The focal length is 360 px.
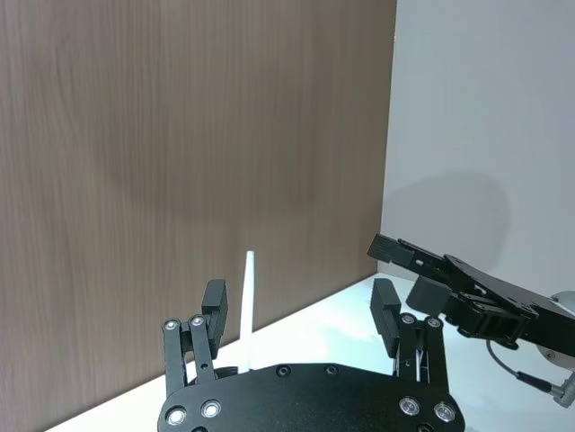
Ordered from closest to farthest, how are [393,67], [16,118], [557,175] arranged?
[16,118], [557,175], [393,67]

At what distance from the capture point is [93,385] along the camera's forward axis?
38.8 centimetres

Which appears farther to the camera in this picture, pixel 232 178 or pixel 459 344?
pixel 459 344

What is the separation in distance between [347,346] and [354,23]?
0.556 metres

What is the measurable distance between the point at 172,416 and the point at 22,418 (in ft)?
1.124

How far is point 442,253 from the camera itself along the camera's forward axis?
736mm

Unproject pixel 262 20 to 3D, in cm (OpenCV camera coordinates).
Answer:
(-3.3, -26.9, 48.0)

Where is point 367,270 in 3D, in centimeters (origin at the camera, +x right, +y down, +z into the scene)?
(19.4, 12.6, 84.5)

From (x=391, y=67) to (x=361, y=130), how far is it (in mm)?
173

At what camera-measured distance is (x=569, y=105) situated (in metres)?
0.557

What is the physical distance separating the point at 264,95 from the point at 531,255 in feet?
1.781

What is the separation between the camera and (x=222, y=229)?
49.0cm

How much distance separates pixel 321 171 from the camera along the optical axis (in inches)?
25.09

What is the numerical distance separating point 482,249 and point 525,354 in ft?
0.631

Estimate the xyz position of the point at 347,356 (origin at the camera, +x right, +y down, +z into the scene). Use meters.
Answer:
(0.087, 0.200, 0.509)

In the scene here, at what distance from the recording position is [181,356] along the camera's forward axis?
0.145 meters

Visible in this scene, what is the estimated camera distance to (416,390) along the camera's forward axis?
10.9 cm

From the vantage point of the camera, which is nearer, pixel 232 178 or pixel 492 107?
pixel 232 178

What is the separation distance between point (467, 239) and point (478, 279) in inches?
19.62

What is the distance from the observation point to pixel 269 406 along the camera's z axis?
11.0cm

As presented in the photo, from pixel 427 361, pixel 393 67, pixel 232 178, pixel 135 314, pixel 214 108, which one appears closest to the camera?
pixel 427 361

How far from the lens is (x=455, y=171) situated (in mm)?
689

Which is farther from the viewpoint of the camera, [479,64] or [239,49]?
[479,64]
